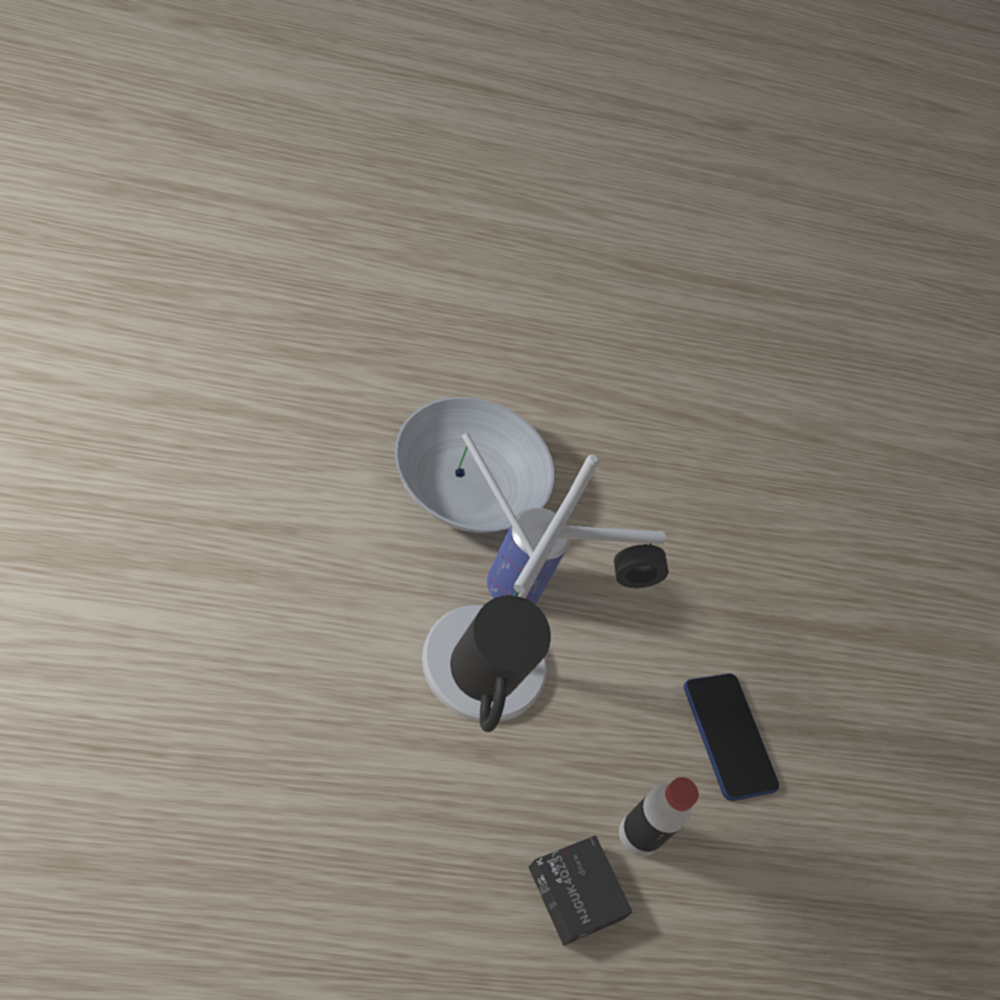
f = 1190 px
> What's the camera's distance to the box at pixel <579, 890>, in feet?
4 feet
> From where the camera stands, is the bowl at pixel <500, 447> or the bottle at pixel <658, 816> closer?
the bottle
> If you measured straight from the bowl at pixel <500, 447> to the box at pixel <579, 890> with a ruler, what would you get, in feet?
2 feet
